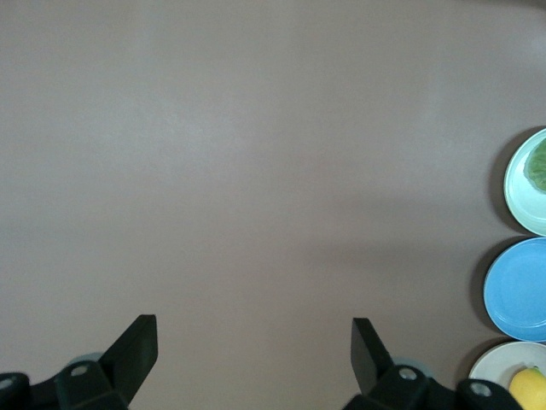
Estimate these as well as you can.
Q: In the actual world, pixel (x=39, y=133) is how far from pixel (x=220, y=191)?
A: approximately 13.6 inches
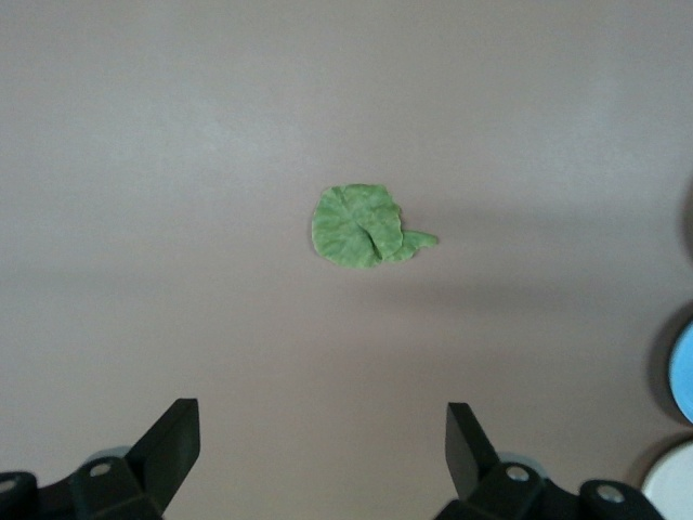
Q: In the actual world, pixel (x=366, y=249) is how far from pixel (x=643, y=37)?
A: approximately 15.7 inches
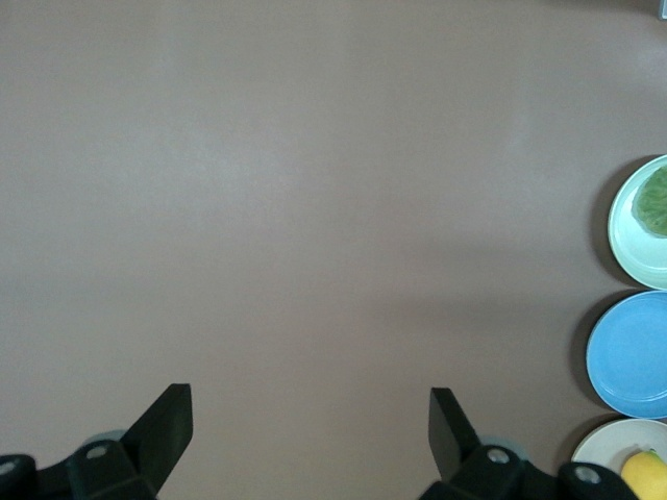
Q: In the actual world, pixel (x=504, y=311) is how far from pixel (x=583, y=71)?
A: approximately 14.3 inches
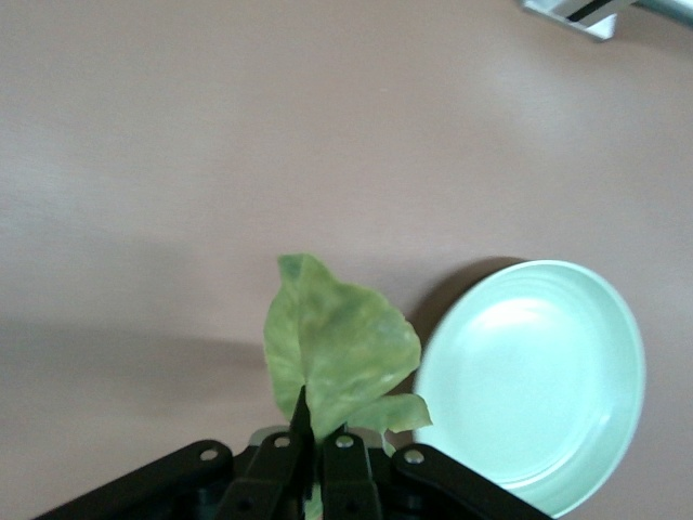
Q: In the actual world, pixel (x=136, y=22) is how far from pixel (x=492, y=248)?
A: approximately 10.7 inches
